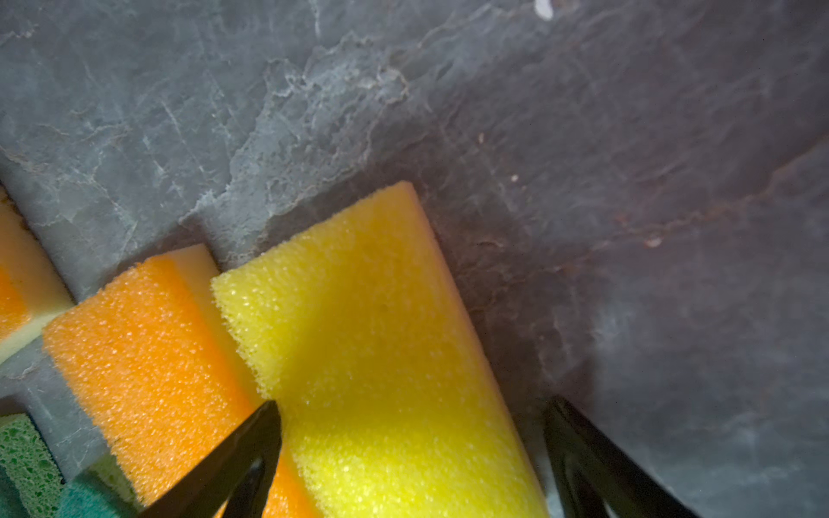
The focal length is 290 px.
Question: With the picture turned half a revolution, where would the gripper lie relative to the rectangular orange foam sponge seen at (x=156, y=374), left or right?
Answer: left

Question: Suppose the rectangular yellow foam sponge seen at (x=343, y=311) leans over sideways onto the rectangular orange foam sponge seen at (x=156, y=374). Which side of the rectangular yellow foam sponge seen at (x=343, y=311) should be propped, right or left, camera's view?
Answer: left

